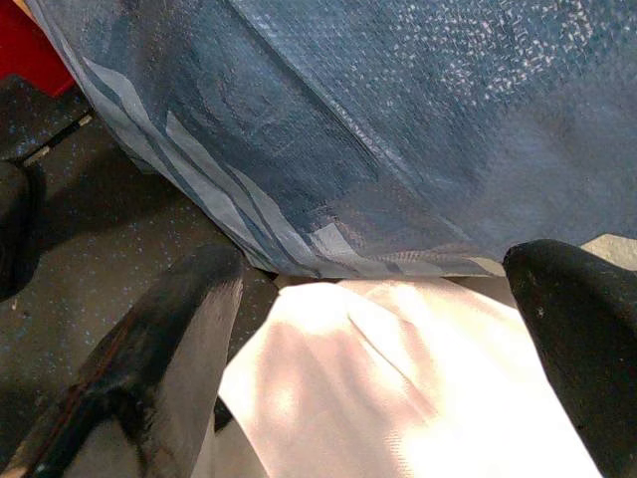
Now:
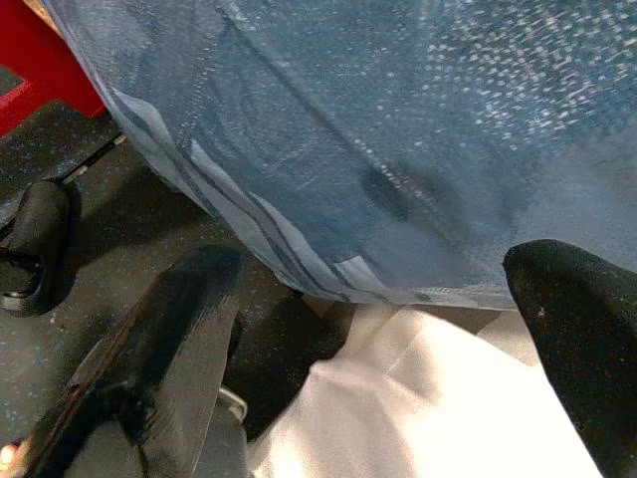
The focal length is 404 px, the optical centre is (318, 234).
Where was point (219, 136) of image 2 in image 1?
[195, 105]
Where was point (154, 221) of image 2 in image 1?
[122, 205]
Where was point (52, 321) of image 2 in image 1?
[13, 307]
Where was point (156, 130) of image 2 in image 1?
[129, 103]
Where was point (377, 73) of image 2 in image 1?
[352, 33]
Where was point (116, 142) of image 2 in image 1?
[81, 123]
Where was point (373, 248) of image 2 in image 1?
[346, 214]
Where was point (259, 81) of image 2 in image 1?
[238, 44]
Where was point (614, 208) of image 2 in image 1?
[560, 159]
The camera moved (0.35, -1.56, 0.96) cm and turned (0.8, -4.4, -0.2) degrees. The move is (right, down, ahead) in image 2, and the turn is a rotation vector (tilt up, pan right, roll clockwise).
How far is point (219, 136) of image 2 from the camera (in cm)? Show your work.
Match in image 1: (195, 105)
Lens distortion: small
With the camera's turn undone = (195, 105) rotated by (-0.8, 4.4, 0.2) degrees = (229, 113)
Shift in y = 113 - 136 = -23 px
Pixels from centre = 113 - 234 = -121 px
Depth = (focal length × move down - pixels from centre × move ahead) / shift = (404 × (-1.56) - (-121) × 0.96) / (-23) = (-630.24 - (-116.16)) / (-23) = -514.08 / (-23) = 22.4 cm
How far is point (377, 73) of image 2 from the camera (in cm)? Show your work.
Match in image 1: (352, 33)
Lens distortion: small
With the camera's turn undone = (352, 33) rotated by (-0.8, 4.4, 0.2) degrees = (384, 38)
Shift in y = 38 - 73 = -35 px
Pixels from centre = 38 - 234 = -196 px
Depth = (focal length × move down - pixels from centre × move ahead) / shift = (404 × (-1.56) - (-196) × 0.96) / (-35) = (-630.24 - (-188.16)) / (-35) = -442.08 / (-35) = 12.6 cm
